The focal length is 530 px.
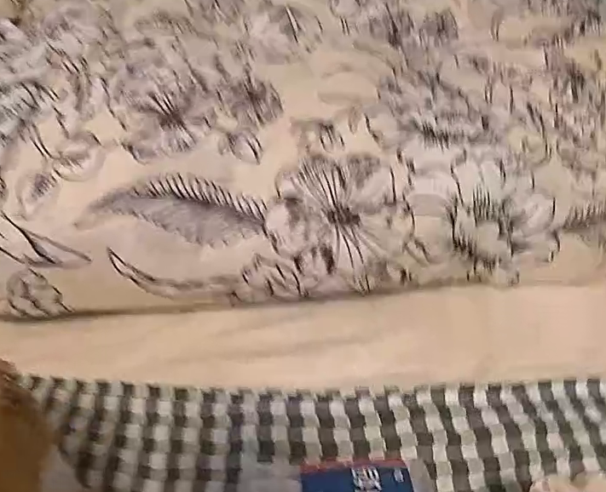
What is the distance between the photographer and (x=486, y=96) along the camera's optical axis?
0.431 metres

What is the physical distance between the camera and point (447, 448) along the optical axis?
28.2 centimetres

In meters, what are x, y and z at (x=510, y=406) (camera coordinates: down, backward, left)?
(0.098, -0.303, -0.131)

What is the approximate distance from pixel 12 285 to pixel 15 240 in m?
0.038

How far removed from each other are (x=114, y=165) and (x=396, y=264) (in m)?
0.216

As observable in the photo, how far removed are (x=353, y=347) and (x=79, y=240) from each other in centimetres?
21.2

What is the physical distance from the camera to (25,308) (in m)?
0.374

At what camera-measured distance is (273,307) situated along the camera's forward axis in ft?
1.336

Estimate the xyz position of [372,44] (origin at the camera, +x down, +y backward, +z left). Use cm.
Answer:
(-20.5, -50.0, -6.6)

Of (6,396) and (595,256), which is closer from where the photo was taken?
(6,396)

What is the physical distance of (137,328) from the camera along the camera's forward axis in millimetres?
388

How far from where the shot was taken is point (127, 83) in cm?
38.4

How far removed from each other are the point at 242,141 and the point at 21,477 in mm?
282

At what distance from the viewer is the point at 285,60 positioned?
0.439 m

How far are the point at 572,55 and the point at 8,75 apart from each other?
515 millimetres

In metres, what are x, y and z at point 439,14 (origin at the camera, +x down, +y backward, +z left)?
(-0.268, -0.542, -0.145)

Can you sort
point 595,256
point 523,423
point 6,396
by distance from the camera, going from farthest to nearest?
point 595,256 > point 523,423 > point 6,396

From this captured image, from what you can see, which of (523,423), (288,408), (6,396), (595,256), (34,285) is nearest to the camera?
(6,396)

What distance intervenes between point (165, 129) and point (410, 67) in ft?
0.765

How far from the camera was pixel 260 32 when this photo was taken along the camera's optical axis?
503 mm

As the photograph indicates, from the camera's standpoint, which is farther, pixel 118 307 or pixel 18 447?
pixel 118 307

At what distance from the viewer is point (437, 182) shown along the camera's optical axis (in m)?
0.380

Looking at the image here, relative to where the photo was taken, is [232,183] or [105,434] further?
[232,183]
